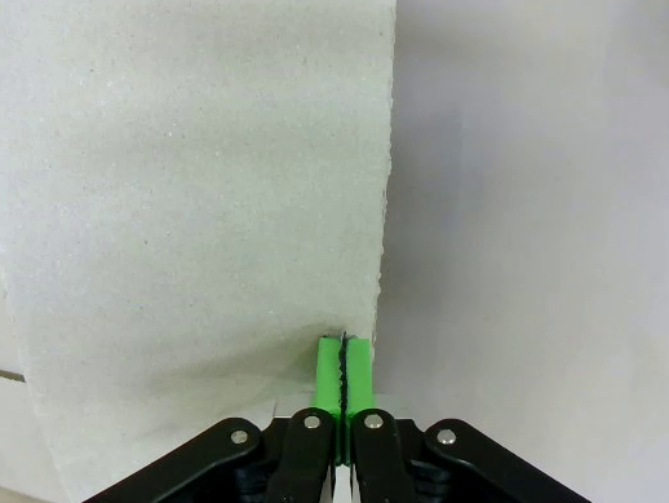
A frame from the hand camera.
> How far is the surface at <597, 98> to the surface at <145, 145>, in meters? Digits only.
0.201
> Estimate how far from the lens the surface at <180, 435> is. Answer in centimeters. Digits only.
15.1
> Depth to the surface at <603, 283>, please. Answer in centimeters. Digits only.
22.5
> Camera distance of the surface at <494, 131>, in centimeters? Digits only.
20.0
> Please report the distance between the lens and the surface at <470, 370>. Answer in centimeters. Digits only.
23.8
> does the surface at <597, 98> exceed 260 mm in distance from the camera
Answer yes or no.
no
